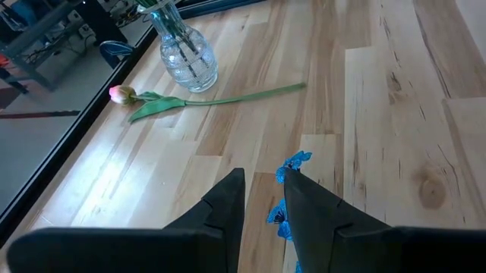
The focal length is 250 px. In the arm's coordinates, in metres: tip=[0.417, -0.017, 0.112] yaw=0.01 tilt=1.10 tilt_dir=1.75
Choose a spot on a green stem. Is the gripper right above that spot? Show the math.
Green stem: at (294, 87)
Going straight down, the gripper lands at: (307, 257)
Gap right in the picture ~ 0.018 m (as if seen from straight overhead; perspective puts the point's pixel left of the landing spot)
Gap up in the picture ~ 0.201 m
Picture right, in the arm's axes = (cos(yaw), sin(yaw)) = (cos(0.01), sin(0.01)) = (1.000, 0.010)
Picture up, in the arm's axes = (-sin(yaw), cos(yaw)) = (-0.010, 1.000)
Move = gap right * picture right + gap up * picture up = 0.018 * (1.000, 0.010) + 0.201 * (-0.010, 1.000) = (0.016, 0.201) m
Target = tip + move = (0.417, -0.017) + (0.016, 0.201) = (0.433, 0.184) m
Distance to move = sqrt(0.016**2 + 0.201**2) = 0.202 m
Lined up (within 0.02 m)? 0.202 >= 0.02, so no
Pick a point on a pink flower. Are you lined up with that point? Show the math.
Pink flower: at (122, 92)
Going straight down, the gripper lands at: (307, 257)
Gap right in the picture ~ -0.252 m
Gap up in the picture ~ 0.270 m
Picture right, in the arm's axes = (cos(yaw), sin(yaw)) = (cos(0.01), sin(0.01)) = (1.000, 0.010)
Picture up, in the arm's axes = (-sin(yaw), cos(yaw)) = (-0.010, 1.000)
Move = gap right * picture right + gap up * picture up = -0.252 * (1.000, 0.010) + 0.270 * (-0.010, 1.000) = (-0.255, 0.267) m
Target = tip + move = (0.417, -0.017) + (-0.255, 0.267) = (0.162, 0.250) m
Distance to move = sqrt((-0.255)**2 + 0.267**2) = 0.369 m
Lined up (within 0.02 m)? 0.369 >= 0.02, so no
